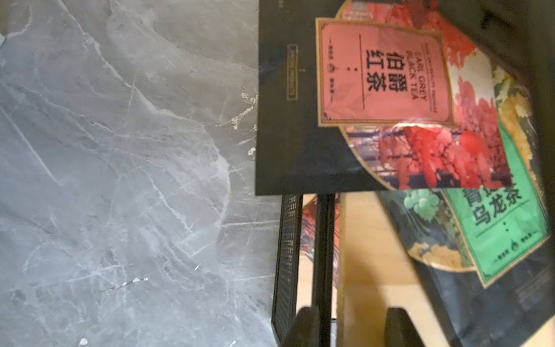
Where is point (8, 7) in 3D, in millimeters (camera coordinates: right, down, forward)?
(-198, -119, 279)

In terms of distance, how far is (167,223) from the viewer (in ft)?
0.85

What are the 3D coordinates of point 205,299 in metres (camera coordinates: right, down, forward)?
(-0.049, 0.085, 0.252)

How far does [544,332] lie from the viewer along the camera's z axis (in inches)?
3.66

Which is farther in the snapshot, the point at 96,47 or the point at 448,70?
the point at 96,47

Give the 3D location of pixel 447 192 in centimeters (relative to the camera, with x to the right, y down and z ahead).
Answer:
(5.7, 0.6, 9.6)

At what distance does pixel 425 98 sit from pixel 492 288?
6.4cm

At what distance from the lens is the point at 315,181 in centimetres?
9.6

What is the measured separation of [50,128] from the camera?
0.27 meters

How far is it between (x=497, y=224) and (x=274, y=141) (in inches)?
3.17

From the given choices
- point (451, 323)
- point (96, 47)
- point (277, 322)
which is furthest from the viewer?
point (96, 47)

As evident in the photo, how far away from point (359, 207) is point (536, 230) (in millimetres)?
66

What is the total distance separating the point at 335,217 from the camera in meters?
0.10

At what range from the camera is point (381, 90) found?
98 mm

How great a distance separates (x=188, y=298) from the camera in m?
0.25

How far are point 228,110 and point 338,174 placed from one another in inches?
7.77

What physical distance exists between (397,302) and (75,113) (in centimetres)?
26.5

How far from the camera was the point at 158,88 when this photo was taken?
0.907 ft

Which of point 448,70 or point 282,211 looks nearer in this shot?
point 448,70

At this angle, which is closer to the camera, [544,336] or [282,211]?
[544,336]

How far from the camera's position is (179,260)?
255mm

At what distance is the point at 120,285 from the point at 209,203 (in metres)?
0.07

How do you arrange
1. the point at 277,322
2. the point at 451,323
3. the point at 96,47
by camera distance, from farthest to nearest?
the point at 96,47 → the point at 277,322 → the point at 451,323
